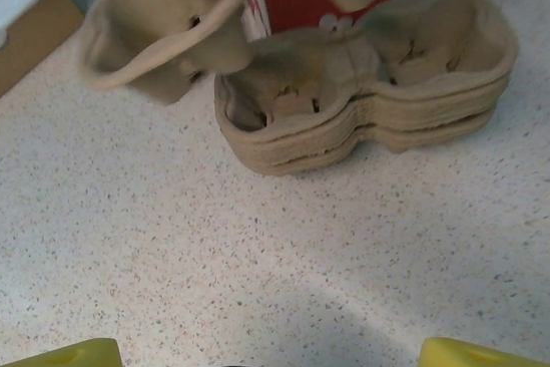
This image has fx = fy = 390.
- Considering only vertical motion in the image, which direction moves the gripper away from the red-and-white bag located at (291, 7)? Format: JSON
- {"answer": "down"}
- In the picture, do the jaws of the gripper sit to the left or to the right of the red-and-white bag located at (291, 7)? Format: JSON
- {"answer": "left"}
